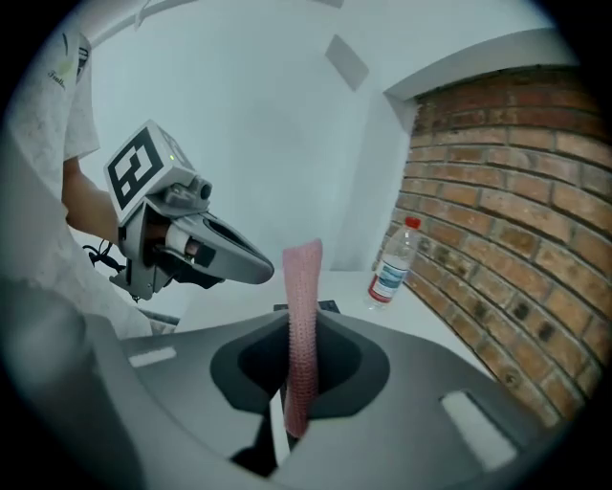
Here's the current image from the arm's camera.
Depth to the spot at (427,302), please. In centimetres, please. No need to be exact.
About 33 cm
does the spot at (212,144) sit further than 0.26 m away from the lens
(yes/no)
Yes
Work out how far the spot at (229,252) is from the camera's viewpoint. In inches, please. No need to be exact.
About 5 in
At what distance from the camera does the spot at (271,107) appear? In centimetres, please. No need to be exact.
About 39 cm
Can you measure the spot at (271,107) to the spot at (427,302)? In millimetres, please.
About 811 mm
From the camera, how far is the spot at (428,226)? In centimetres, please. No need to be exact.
About 37 cm
